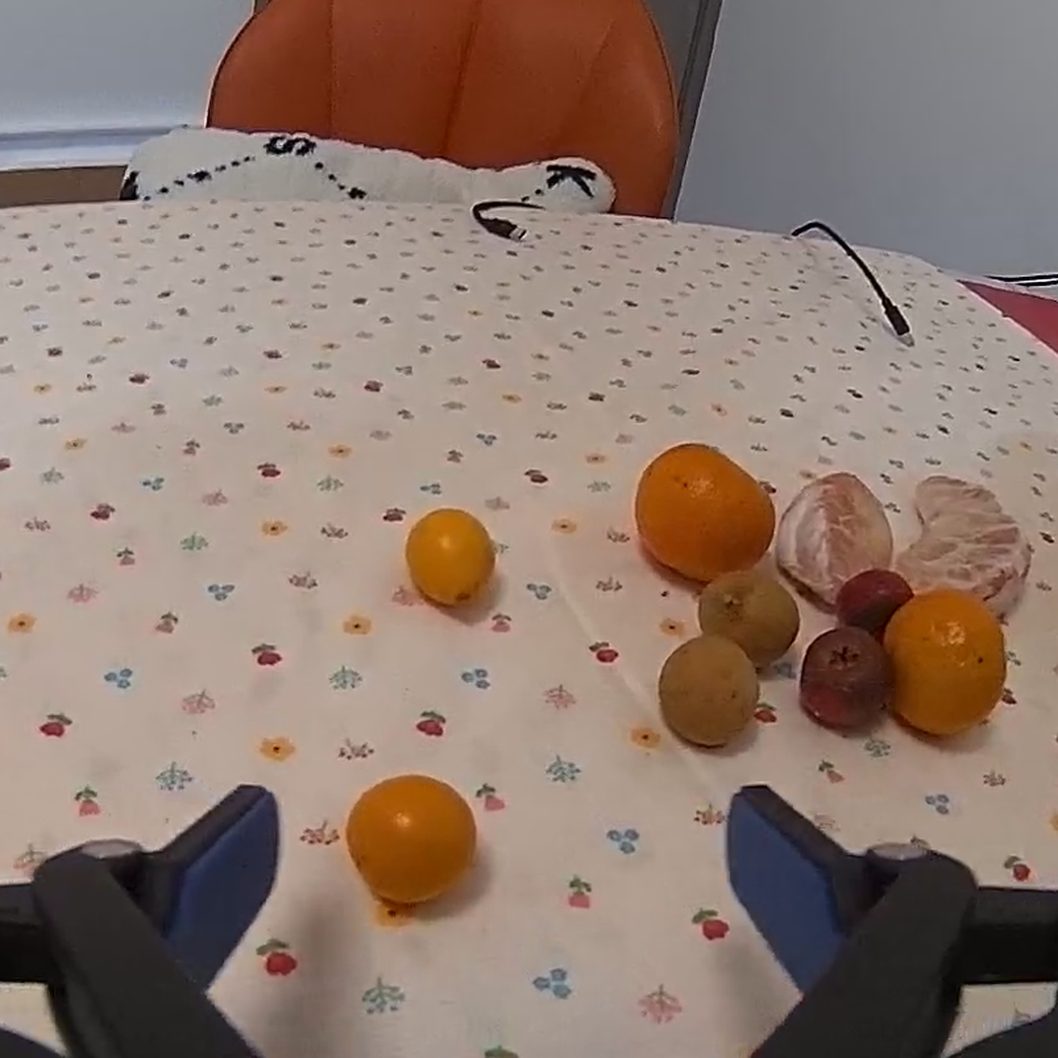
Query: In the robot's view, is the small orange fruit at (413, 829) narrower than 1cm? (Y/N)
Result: N
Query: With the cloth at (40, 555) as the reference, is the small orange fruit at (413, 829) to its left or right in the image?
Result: right
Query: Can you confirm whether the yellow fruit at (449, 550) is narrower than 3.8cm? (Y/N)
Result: Y
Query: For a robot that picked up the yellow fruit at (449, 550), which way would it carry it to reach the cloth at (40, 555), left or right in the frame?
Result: left
